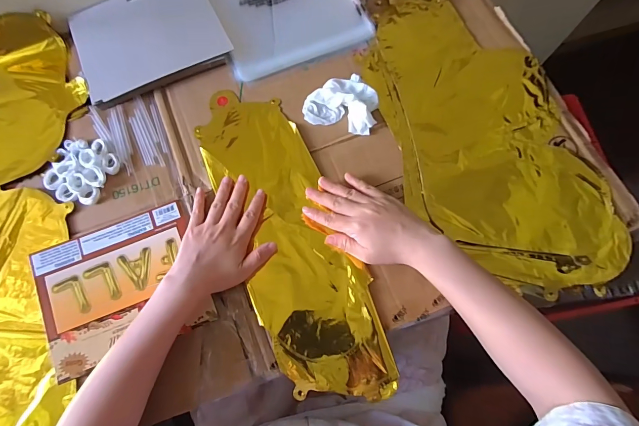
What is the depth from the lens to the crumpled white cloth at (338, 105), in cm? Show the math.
Opposite edges: (303, 104), (378, 104)
Real size parallel to the image plane ≈ 10.0 cm
Size in pixels = 378 - 303 = 75 px
Focal length ≈ 340 px
Distance from the camera = focal length * real size / size in pixels = 340 * 10.0 / 75 = 45.3 cm
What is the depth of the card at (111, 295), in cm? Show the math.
Opposite edges: (33, 276), (188, 216)
Real size parallel to the image plane ≈ 20.1 cm
Size in pixels = sqrt((188 - 33)^2 + (276 - 216)^2) = 166 px
Distance from the camera = focal length * real size / size in pixels = 340 * 20.1 / 166 = 41.2 cm
